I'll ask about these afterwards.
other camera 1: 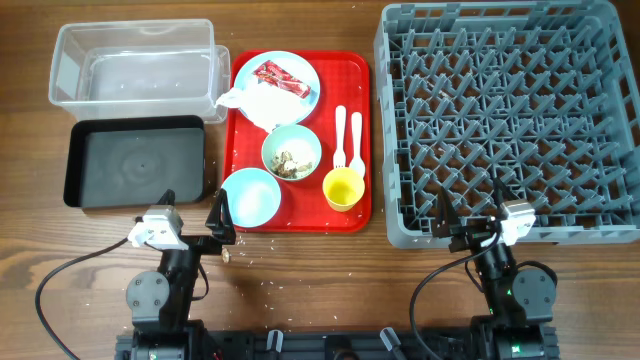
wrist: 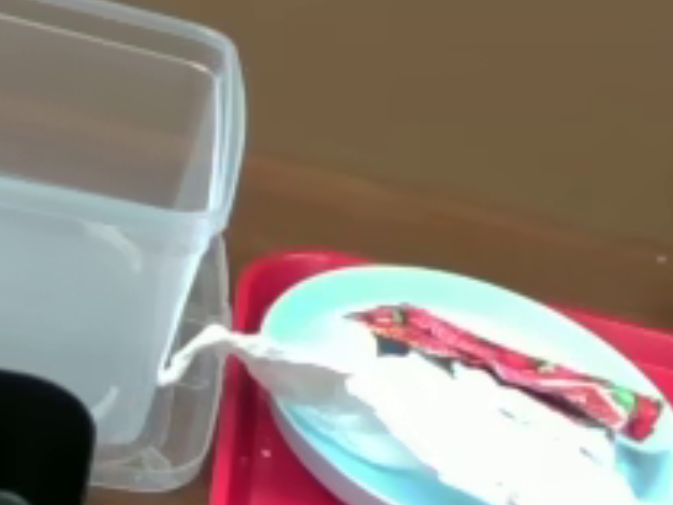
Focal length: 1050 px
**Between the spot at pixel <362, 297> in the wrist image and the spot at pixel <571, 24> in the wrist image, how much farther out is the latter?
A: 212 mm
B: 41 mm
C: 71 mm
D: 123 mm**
D: 123 mm

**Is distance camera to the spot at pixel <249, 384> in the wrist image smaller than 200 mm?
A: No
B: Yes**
A: No

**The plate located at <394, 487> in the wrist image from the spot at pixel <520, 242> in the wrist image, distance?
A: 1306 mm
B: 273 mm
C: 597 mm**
B: 273 mm

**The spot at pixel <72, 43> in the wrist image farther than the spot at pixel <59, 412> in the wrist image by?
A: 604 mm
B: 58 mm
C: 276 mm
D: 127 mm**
D: 127 mm

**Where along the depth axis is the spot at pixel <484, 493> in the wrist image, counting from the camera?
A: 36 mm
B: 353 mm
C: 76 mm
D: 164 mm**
B: 353 mm

